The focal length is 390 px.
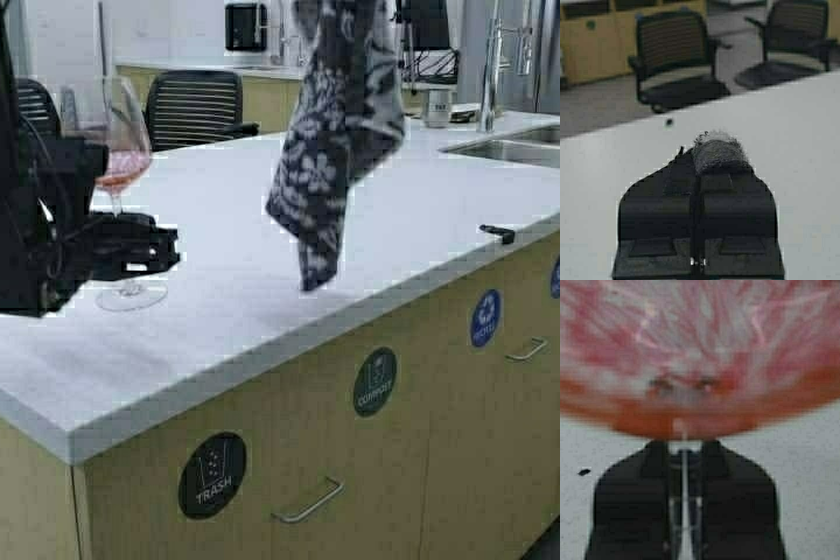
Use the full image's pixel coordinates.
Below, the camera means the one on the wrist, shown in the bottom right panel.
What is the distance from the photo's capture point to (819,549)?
0.241 metres

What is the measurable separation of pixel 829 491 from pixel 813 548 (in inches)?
2.46

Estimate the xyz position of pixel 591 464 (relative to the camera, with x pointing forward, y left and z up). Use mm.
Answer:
(307, 87, -36)

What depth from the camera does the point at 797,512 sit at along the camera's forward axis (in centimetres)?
26.9

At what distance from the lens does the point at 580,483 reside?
28.6cm

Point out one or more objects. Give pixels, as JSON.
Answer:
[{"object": "red bowl", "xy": [683, 356]}]

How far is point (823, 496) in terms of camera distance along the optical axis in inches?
11.28

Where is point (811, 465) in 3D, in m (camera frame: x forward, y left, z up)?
(0.320, -0.091, -0.038)

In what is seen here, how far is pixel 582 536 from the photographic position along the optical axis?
240 mm

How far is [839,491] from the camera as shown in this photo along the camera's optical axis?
292 mm

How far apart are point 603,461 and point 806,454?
17.0 cm

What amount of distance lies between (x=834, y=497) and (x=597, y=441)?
0.199m

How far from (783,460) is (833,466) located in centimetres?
4.1

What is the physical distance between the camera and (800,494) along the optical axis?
28.6cm

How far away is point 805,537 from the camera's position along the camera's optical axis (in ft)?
0.816
